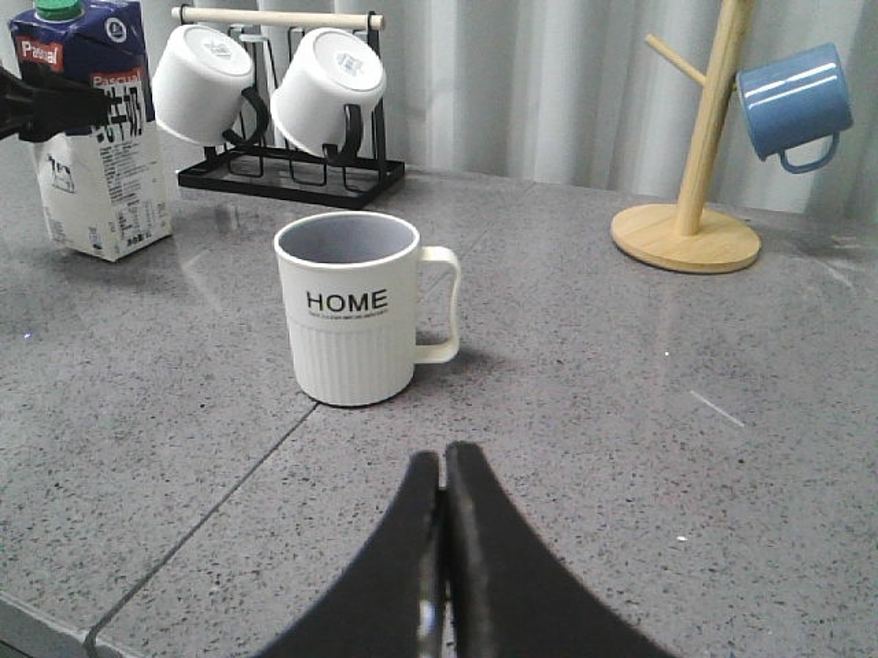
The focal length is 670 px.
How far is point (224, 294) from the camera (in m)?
0.529
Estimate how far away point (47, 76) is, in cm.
49.7
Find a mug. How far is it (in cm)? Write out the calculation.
Pixel: (343, 363)
Edges: (359, 212), (389, 397)
Span in the image = √((389 - 359)² + (397 - 212)²) = 187 px
Actual span ≈ 11.4 cm
Depth = focal length × actual span / span in the image = 670 × 11.4 / 187 = 40.8 cm
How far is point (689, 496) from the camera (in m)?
0.345
